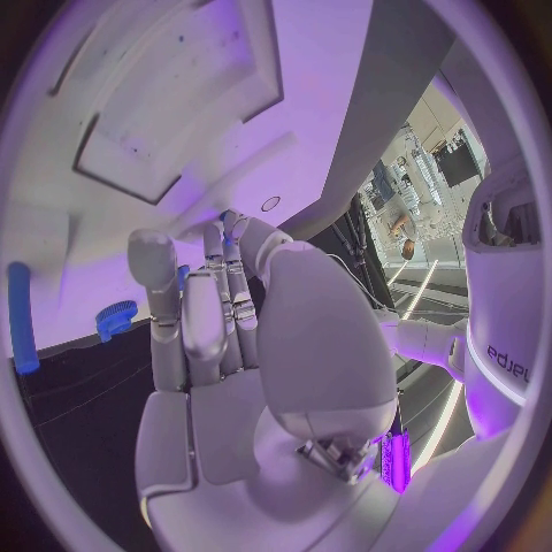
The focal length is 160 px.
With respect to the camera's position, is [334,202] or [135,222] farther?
[334,202]

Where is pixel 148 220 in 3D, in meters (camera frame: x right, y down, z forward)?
(-0.077, -0.028, 0.079)

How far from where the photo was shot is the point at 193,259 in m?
0.163

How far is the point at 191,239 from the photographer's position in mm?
127

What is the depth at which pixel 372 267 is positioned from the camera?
4.282ft

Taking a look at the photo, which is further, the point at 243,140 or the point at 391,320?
the point at 391,320

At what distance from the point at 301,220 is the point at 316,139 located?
7.99 inches

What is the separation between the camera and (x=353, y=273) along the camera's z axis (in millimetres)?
644

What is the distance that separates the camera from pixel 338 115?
0.087 meters

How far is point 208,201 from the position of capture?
0.321ft

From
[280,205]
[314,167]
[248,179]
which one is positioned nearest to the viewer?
[248,179]

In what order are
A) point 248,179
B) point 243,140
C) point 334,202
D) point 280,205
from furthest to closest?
point 334,202
point 280,205
point 248,179
point 243,140

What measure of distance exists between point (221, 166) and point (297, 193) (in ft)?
0.393

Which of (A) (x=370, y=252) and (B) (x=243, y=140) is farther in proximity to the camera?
(A) (x=370, y=252)

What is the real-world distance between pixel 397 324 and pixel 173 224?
530 millimetres

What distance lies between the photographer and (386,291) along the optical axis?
1312mm

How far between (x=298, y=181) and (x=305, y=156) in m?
0.031

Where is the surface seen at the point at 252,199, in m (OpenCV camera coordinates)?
(-0.016, -0.053, 0.129)

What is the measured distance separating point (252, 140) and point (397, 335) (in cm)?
50.1

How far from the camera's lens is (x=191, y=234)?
120mm

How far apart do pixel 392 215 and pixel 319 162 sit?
257.6 cm

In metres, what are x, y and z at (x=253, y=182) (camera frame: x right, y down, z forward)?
(-0.013, -0.057, 0.110)

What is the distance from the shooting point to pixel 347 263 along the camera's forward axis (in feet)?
2.116
